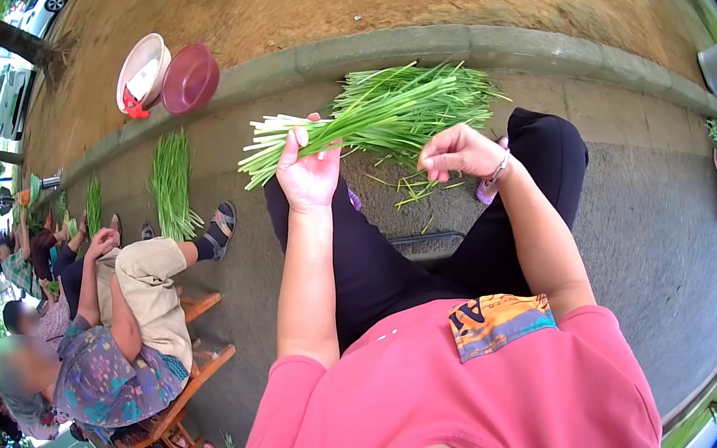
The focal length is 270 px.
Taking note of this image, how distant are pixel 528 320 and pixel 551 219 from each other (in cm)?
14.8

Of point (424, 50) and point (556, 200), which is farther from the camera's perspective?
point (424, 50)

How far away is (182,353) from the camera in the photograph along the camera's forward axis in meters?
0.635

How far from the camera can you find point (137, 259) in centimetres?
58.6

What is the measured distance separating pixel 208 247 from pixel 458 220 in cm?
85.7

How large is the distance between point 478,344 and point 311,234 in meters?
0.237

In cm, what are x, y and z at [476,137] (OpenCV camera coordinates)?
(14.8, -10.7, 30.7)

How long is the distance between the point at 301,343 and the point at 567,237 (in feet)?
1.212

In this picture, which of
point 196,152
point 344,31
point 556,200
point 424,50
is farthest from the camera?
point 196,152

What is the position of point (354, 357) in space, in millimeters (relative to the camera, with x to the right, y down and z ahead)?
(-4, 147, 277)

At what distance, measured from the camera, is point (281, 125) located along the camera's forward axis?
353 mm

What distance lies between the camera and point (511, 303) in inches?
9.17

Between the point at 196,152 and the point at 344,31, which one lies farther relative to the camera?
the point at 196,152

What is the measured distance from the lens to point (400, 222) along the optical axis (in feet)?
2.722

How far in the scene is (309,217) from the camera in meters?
0.353

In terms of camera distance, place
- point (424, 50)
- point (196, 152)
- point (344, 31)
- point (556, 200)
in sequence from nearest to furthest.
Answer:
point (556, 200), point (424, 50), point (344, 31), point (196, 152)

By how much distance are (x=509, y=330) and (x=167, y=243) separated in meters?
0.838

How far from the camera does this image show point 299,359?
0.937 feet

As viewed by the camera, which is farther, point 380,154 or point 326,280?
point 380,154

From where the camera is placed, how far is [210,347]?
104.6 cm

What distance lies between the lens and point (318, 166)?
14.31 inches

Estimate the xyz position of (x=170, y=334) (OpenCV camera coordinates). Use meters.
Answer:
(-0.550, 0.329, 0.618)

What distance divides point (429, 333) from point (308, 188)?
0.230m
